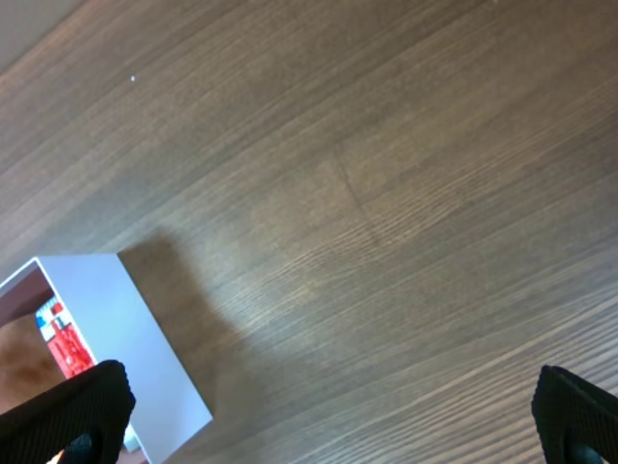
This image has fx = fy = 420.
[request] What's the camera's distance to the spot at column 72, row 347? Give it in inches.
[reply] I'd say 13.9 inches.
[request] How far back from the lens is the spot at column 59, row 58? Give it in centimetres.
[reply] I'd estimate 45.2 centimetres.
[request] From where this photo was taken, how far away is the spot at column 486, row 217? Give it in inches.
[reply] Its depth is about 13.3 inches.
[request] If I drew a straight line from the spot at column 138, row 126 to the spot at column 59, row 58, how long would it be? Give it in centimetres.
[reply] Estimated: 12.5 centimetres.
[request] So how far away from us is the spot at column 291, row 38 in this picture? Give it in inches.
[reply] 15.2 inches.
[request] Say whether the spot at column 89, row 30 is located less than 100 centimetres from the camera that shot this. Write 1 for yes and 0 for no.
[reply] 1
